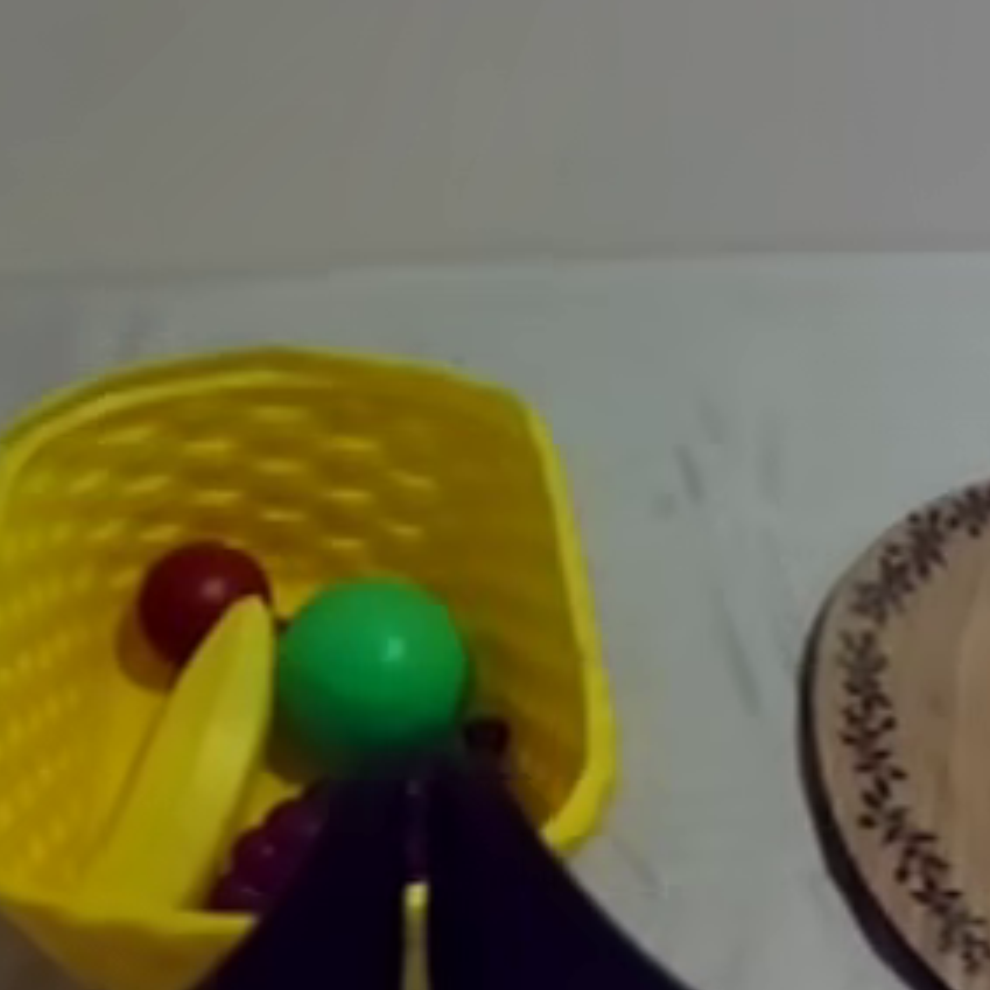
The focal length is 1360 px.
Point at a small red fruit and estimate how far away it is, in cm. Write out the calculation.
Pixel: (201, 596)
Endpoints: (141, 634), (248, 554)
Span in the image = √((248 - 141)² + (634 - 554)²) = 134 px
Actual span ≈ 4.8 cm
Distance from the camera = focal length × actual span / span in the image = 1360 × 4.8 / 134 = 48.7 cm
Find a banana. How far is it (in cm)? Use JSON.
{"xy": [201, 774], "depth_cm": 41.7}
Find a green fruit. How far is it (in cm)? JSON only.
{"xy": [369, 666], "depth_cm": 43.5}
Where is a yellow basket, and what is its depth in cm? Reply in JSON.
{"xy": [12, 690], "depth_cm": 41.6}
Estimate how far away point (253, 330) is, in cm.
68.2
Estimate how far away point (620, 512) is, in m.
0.58
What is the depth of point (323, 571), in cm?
52.8
